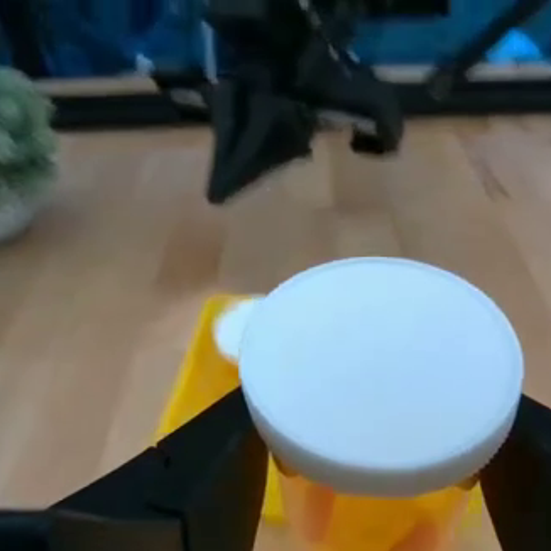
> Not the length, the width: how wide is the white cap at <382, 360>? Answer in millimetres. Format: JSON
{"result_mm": 41}
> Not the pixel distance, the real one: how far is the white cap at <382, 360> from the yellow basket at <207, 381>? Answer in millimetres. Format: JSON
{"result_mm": 193}
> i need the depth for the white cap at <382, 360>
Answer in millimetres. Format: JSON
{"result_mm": 83}
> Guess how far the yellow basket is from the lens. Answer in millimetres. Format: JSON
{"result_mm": 264}
